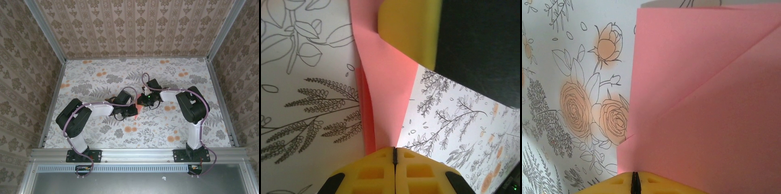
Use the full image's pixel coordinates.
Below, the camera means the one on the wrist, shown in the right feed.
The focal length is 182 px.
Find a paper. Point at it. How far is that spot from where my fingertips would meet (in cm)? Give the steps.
Where the fingertips would meet: pixel (636, 180), depth: about 9.3 cm
Paper: pixel (706, 115), depth: about 6.1 cm
Forward = object depth - fingertip depth = 6.1 - 9.3 = -3.2 cm
Right of the fingertips: about 2.3 cm
Down from the fingertips: about -3.4 cm
Straight-line distance = sqrt(forward^2 + right^2 + down^2) = sqrt((-3.2)^2 + 2.3^2 + (-3.4)^2) = 5.2 cm
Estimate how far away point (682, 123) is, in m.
0.068
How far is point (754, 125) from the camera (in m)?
0.052
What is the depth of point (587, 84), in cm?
10.6
